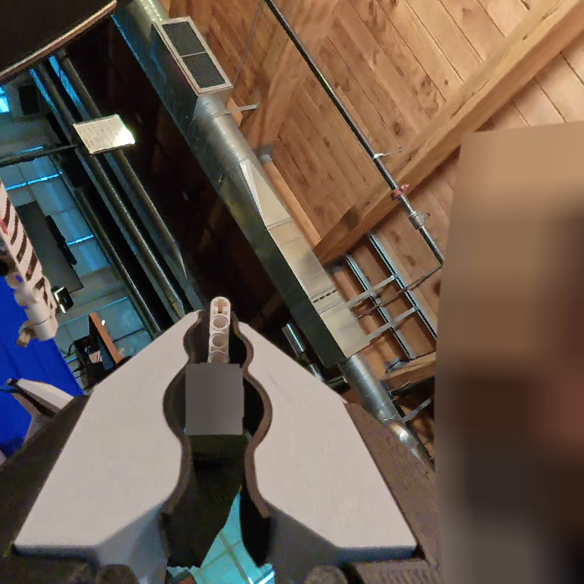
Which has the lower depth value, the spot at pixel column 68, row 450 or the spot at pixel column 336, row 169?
spot at pixel column 68, row 450
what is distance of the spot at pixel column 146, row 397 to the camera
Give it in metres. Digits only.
0.09
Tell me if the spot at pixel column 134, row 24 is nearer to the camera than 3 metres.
No.
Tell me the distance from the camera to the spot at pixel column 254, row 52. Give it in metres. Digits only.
3.92
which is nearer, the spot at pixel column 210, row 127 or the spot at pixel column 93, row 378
spot at pixel column 93, row 378
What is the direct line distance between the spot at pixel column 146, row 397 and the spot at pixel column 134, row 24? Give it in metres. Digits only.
4.29
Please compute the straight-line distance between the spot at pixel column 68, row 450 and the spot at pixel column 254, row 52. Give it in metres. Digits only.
4.37
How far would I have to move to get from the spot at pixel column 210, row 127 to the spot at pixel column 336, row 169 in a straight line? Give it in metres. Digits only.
1.07
